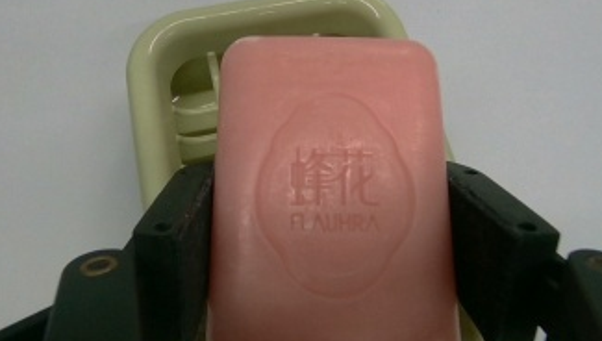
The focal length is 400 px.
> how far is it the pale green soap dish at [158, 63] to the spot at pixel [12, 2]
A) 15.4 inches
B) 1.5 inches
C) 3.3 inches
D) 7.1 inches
C
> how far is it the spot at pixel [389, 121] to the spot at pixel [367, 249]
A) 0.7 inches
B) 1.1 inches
B
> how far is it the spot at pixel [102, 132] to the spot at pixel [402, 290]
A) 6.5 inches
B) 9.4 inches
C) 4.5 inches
C
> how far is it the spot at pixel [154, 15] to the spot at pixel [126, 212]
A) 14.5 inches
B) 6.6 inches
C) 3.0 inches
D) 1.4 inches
C
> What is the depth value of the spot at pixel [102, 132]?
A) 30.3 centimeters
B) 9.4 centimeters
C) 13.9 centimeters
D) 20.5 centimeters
C
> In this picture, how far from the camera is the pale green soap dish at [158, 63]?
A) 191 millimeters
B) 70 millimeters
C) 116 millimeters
C
